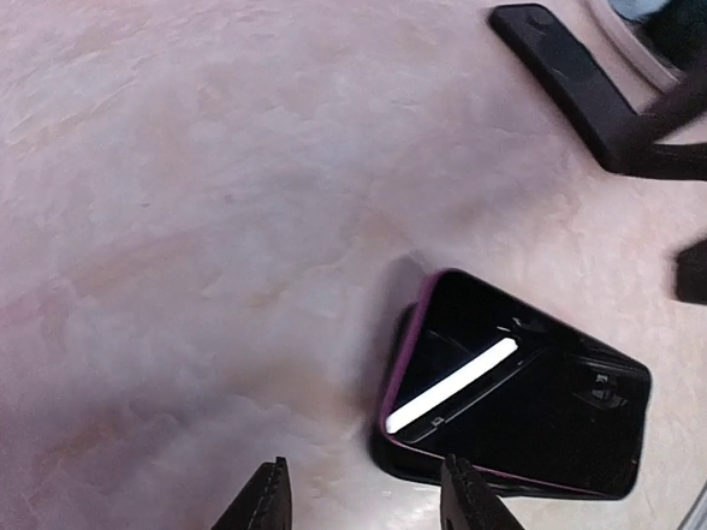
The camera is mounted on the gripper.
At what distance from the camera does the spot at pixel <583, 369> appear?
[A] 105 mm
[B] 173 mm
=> B
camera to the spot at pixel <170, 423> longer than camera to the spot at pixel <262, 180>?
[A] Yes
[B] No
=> B
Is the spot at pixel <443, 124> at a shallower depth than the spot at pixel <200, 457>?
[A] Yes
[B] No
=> B
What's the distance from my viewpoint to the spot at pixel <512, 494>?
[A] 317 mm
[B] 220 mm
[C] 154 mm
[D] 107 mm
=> C
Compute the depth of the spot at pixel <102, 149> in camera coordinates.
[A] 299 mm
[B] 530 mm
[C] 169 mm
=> C
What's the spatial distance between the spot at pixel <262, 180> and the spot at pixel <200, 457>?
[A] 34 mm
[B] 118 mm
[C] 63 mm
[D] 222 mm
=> B
